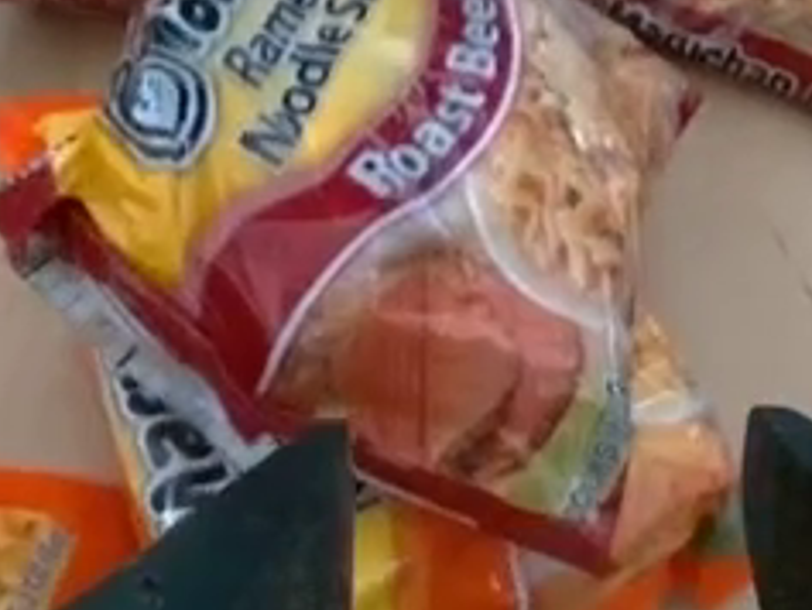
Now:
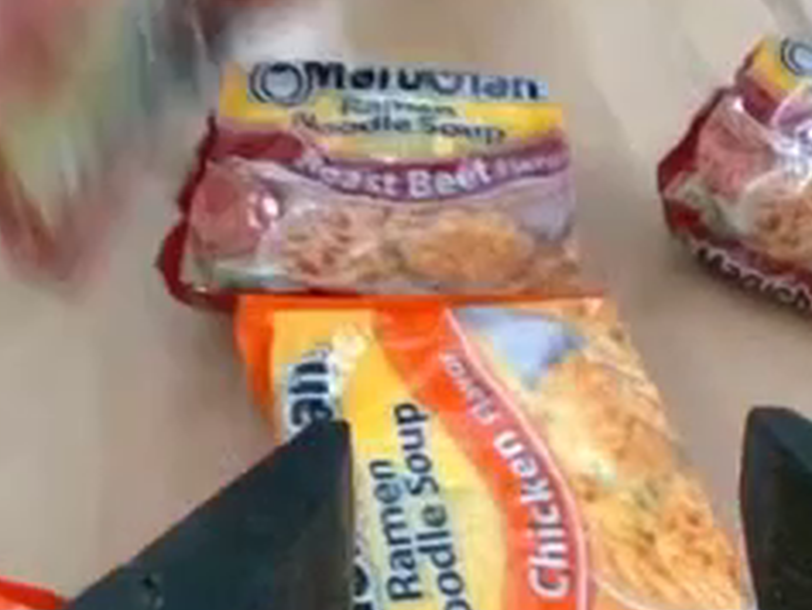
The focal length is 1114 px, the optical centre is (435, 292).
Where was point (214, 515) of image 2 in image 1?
on the gripper
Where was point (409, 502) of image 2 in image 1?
hidden
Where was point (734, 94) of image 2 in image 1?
out of view
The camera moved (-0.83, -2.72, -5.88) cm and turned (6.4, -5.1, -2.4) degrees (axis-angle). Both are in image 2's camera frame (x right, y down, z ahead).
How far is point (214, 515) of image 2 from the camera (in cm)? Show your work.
In image 1: it moves with the camera, so can't triangulate
Depth by eye: about 8.2 cm
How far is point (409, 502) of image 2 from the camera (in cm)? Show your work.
In image 1: hidden, so can't triangulate
Depth by eye: about 25.8 cm
